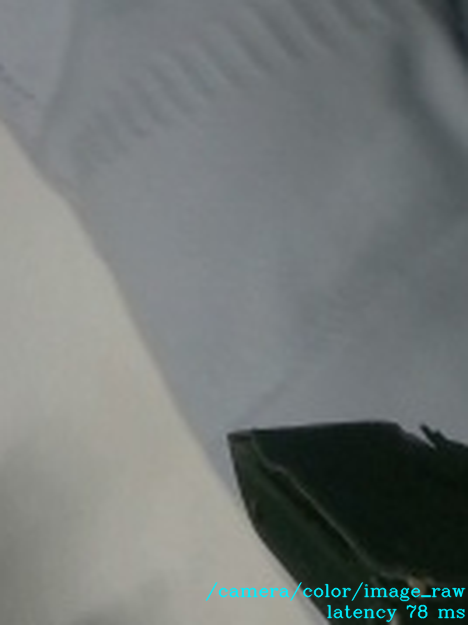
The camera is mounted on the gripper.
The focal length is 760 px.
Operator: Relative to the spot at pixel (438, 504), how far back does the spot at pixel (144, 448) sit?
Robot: 0.218 meters.
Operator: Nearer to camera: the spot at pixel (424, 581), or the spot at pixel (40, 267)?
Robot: The spot at pixel (424, 581).
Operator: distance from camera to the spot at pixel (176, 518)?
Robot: 0.291 meters.
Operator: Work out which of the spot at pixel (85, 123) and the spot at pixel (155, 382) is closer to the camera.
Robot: The spot at pixel (85, 123).
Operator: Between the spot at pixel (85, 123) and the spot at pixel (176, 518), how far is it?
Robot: 0.162 meters.
